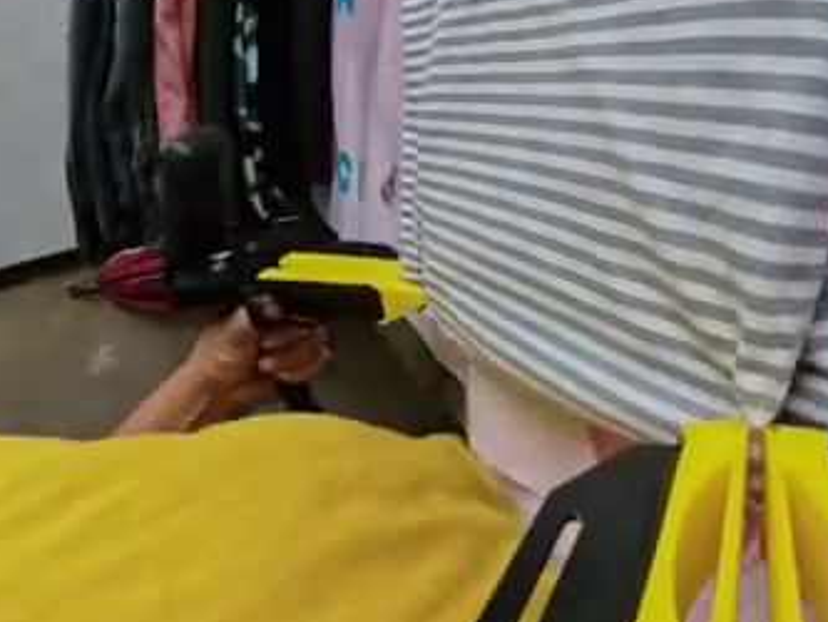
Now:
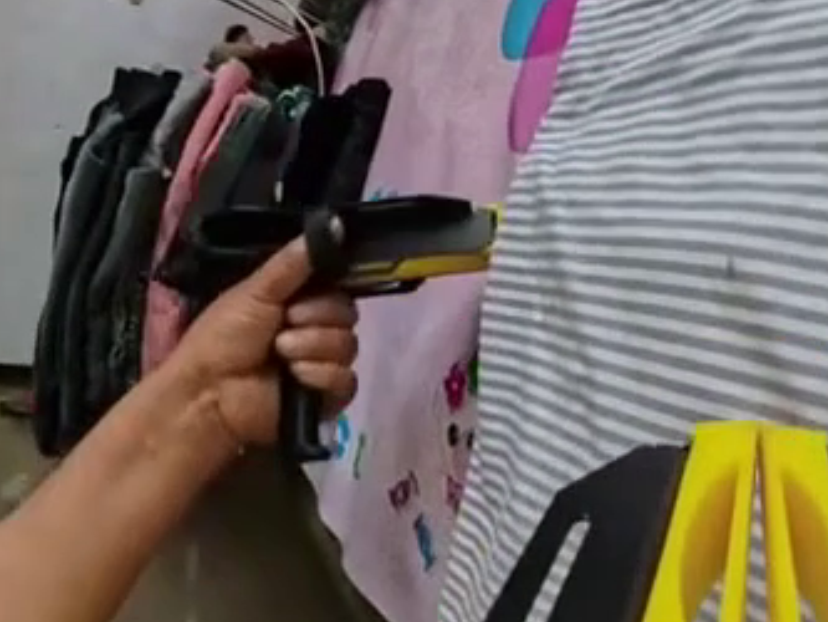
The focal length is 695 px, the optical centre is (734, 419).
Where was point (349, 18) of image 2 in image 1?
out of view
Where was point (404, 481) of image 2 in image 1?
[389, 176]
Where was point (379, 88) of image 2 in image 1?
out of view
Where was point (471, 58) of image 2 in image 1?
out of view
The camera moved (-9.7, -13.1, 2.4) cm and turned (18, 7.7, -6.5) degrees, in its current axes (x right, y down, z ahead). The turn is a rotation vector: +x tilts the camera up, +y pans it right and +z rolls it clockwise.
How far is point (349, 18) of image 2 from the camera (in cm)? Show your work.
In image 1: out of view, so can't triangulate
Depth by eye ≈ 90.9 cm
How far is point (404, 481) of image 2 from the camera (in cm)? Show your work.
In image 1: (389, 176)
Lens distortion: too large to triangulate
Depth by eye ≈ 54.5 cm
